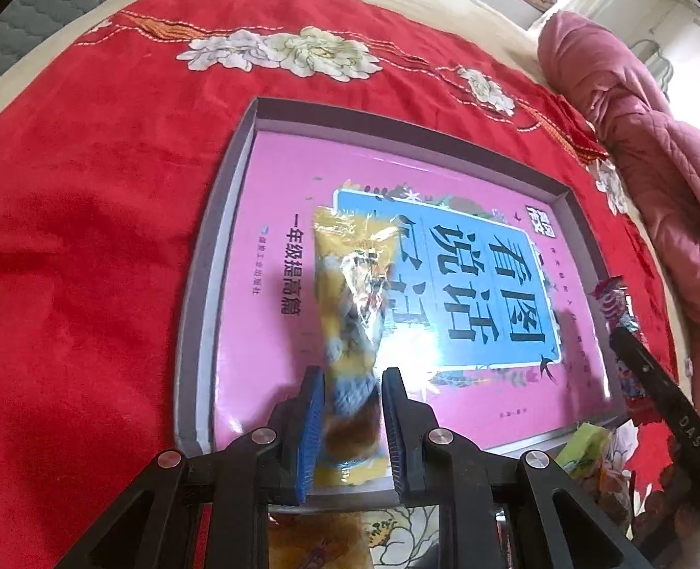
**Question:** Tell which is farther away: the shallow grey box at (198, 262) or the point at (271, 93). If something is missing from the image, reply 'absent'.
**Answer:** I'd go with the point at (271, 93).

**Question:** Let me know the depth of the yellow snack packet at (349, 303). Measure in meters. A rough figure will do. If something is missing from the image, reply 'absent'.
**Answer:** Depth: 0.11 m.

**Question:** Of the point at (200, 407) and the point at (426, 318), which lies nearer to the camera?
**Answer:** The point at (200, 407).

